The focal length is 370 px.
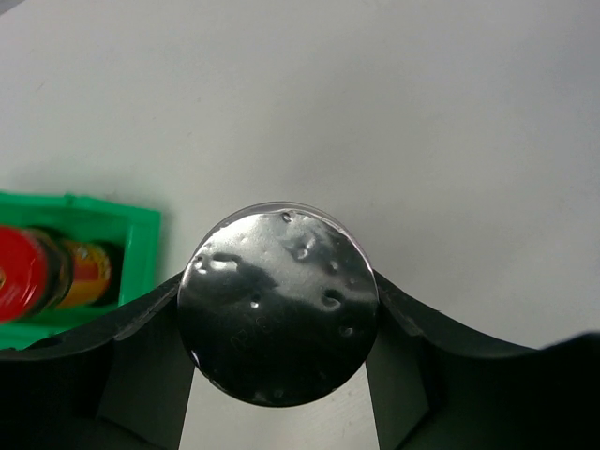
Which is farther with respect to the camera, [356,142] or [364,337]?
[356,142]

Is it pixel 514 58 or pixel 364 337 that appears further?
pixel 514 58

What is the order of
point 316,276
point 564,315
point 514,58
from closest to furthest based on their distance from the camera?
point 316,276 < point 564,315 < point 514,58

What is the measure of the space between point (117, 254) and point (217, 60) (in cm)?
22.5

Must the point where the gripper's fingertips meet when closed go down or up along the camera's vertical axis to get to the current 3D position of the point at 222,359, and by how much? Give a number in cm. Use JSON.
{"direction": "down", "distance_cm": 2.0}

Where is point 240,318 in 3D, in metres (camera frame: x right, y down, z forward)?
(-0.016, 0.025, 0.103)

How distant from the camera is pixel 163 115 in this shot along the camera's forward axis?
38.7cm

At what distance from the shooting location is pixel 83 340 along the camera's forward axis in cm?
7.4

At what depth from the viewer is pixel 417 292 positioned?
1.148 feet

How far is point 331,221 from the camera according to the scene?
0.104m

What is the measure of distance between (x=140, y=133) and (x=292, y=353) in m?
0.357

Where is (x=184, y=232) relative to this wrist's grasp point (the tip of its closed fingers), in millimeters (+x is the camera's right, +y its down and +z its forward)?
(-109, -16, 225)

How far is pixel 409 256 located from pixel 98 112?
36.0 centimetres

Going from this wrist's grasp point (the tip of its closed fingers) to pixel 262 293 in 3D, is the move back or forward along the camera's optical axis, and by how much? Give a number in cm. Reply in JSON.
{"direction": "back", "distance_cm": 4.7}

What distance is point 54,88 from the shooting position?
15.80 inches

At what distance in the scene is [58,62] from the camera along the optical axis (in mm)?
404

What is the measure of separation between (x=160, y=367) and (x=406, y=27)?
1.303ft

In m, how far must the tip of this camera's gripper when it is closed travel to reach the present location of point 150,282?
0.240

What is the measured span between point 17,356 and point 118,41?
0.436 meters

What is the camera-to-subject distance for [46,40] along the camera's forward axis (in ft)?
1.337

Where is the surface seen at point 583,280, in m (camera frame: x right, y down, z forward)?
(0.268, 0.046, 0.338)

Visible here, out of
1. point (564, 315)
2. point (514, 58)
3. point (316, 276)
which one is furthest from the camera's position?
point (514, 58)

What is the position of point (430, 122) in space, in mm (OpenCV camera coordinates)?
(134, -108, 362)

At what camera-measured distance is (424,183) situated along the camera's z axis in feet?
1.174

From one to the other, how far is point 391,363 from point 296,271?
3.5 cm

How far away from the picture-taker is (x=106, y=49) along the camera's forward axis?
1.312ft
